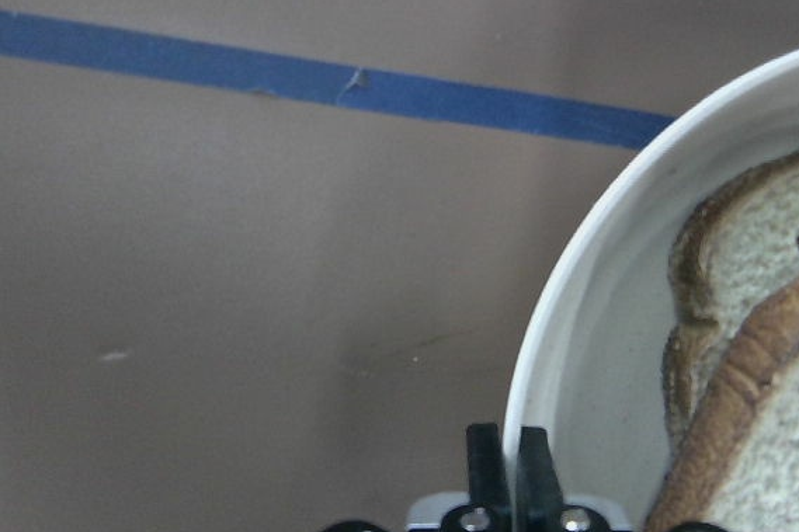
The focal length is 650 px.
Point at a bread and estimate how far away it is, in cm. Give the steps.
Pixel: (735, 254)
Opposite edges: (685, 225), (774, 289)
Size in the image = √((774 - 685)² + (289 - 225)²) = 110 px
True size ≈ 2.5 cm
Distance from the camera = focal length × true size / size in the image = 650 × 2.5 / 110 = 14.8 cm
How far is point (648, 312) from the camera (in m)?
0.16
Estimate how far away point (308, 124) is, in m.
0.15
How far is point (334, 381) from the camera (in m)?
0.17
